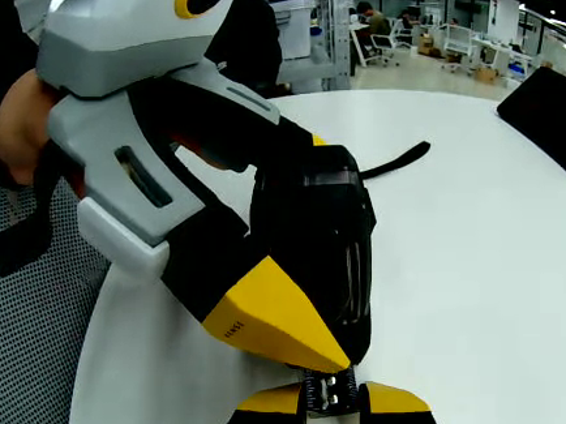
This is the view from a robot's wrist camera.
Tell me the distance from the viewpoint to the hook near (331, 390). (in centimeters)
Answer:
Roughly 10.4 cm.
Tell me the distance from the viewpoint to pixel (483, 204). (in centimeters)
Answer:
Roughly 19.2 cm.
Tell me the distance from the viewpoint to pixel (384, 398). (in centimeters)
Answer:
Roughly 7.6 cm.
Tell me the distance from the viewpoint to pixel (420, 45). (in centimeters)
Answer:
Roughly 352.9 cm.
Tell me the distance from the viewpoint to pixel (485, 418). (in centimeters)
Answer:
Roughly 8.1 cm.
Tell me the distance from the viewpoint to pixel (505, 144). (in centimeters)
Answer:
Roughly 26.2 cm.
